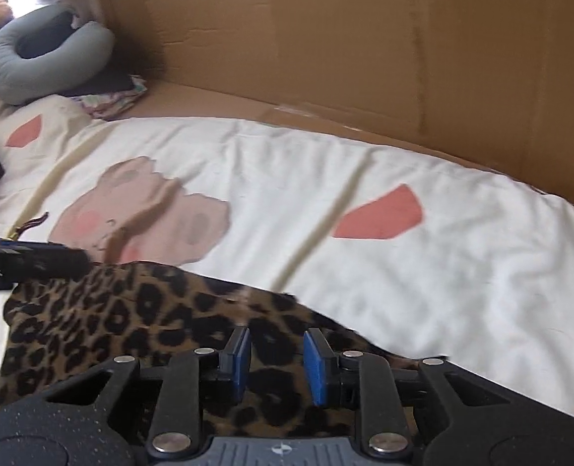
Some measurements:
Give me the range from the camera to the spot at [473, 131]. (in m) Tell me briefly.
The spot at [473, 131] is at a depth of 0.316 m.

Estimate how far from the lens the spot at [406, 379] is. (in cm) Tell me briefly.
The spot at [406, 379] appears at a camera distance of 8.2 cm.

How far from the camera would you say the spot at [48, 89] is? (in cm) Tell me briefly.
From where the picture was taken, the spot at [48, 89] is about 50.7 cm away.

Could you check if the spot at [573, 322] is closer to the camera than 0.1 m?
no

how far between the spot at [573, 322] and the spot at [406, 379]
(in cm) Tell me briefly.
The spot at [573, 322] and the spot at [406, 379] sit about 19.9 cm from each other.

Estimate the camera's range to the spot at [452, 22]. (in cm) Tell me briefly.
Looking through the camera, the spot at [452, 22] is about 25.1 cm away.

